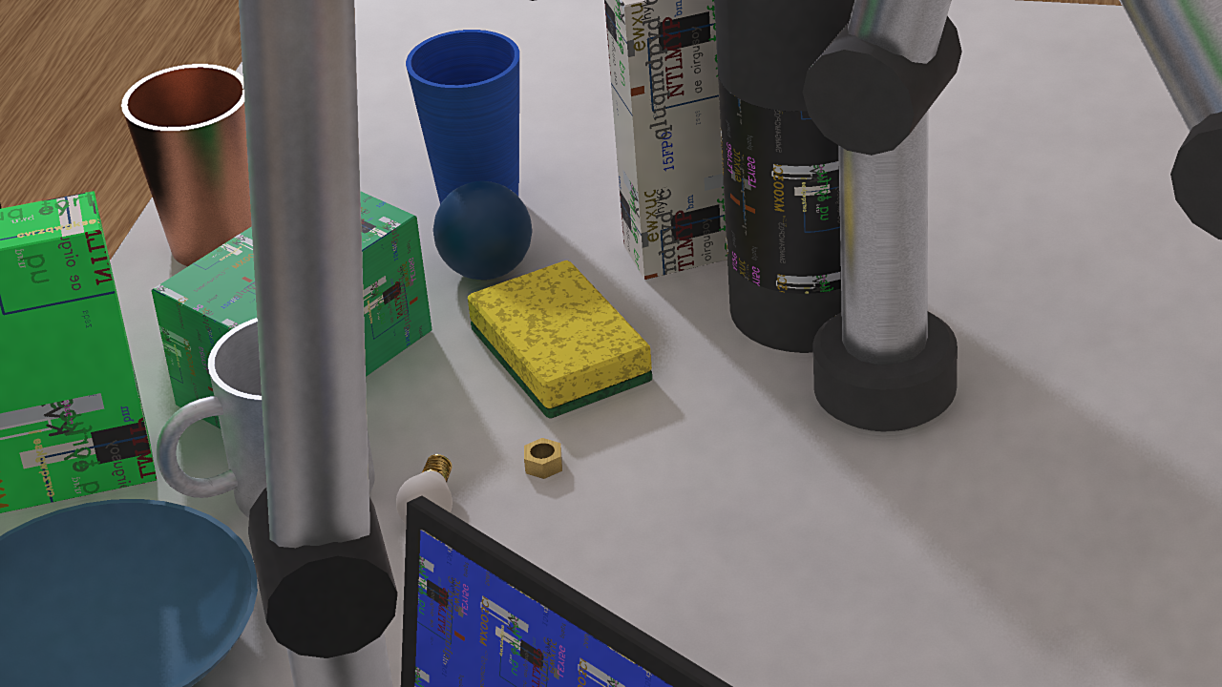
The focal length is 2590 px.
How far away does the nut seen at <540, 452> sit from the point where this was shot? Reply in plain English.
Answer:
The range from the camera to the nut seen at <540, 452> is 1.4 metres.
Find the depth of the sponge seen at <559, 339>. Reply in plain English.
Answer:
The distance between the lens and the sponge seen at <559, 339> is 1.4 metres.
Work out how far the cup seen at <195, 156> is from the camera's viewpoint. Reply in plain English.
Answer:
The depth of the cup seen at <195, 156> is 1.5 metres.
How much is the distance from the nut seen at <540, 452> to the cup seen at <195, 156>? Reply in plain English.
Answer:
The distance of the nut seen at <540, 452> from the cup seen at <195, 156> is about 0.3 metres.
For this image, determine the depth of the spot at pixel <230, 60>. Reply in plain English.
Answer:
The camera sees the spot at pixel <230, 60> at a depth of 3.6 metres.
